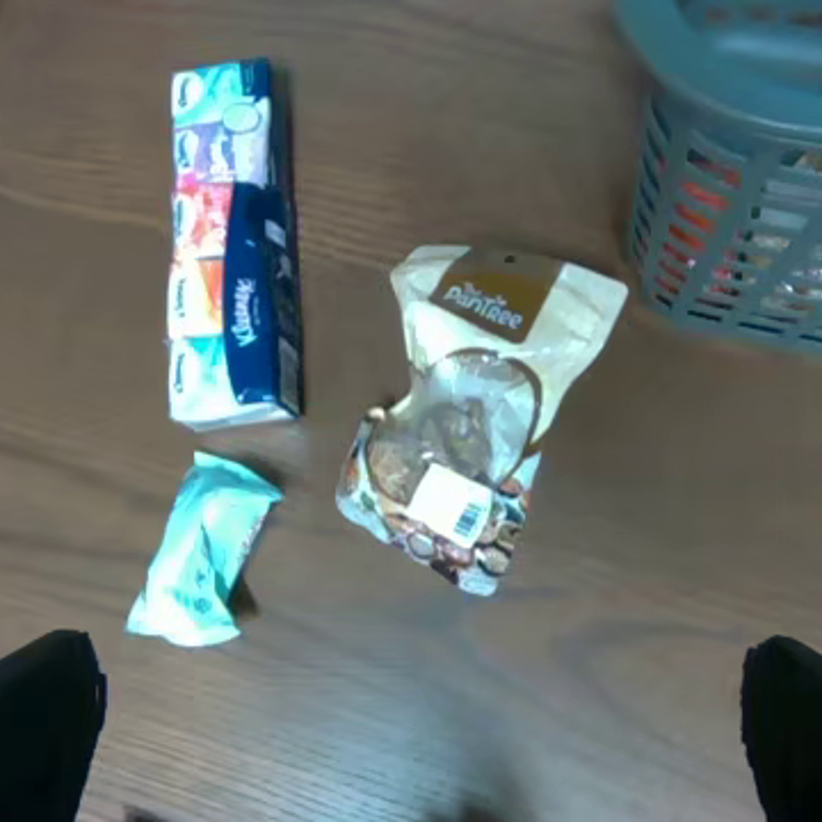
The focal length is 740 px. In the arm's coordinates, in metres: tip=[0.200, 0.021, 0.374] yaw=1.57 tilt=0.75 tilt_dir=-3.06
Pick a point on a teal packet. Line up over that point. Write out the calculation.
Teal packet: at (227, 498)
Where the gripper would land: (466, 640)
Error right in the image ≈ -0.146 m
Error up in the image ≈ 0.083 m
Image right, in the arm's axes = (cos(yaw), sin(yaw)) = (cos(1.57), sin(1.57)) = (0.001, 1.000)
Image up, in the arm's axes = (-sin(yaw), cos(yaw)) = (-1.000, 0.001)
Move = error right × image right + error up × image up = -0.146 × (0.001, 1.000) + 0.083 × (-1.000, 0.001) = (-0.083, -0.146) m
Goal = tip + move = (0.200, 0.021) + (-0.083, -0.146) = (0.117, -0.125) m
Length of the move = √((-0.083)² + (-0.146)²) = 0.168 m
Lined up before moving (within 0.02 m)? 0.168 ≥ 0.02, so no
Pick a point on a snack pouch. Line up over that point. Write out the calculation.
Snack pouch: at (508, 311)
Where the gripper would land: (466, 640)
Error right in the image ≈ 0.030 m
Error up in the image ≈ 0.199 m
Image right, in the arm's axes = (cos(yaw), sin(yaw)) = (cos(1.57), sin(1.57)) = (0.001, 1.000)
Image up, in the arm's axes = (-sin(yaw), cos(yaw)) = (-1.000, 0.001)
Move = error right × image right + error up × image up = 0.030 × (0.001, 1.000) + 0.199 × (-1.000, 0.001) = (-0.199, 0.030) m
Goal = tip + move = (0.200, 0.021) + (-0.199, 0.030) = (0.001, 0.051) m
Length of the move = √((-0.199)² + 0.030²) = 0.201 m
Lined up before moving (within 0.02 m)? 0.201 ≥ 0.02, so no
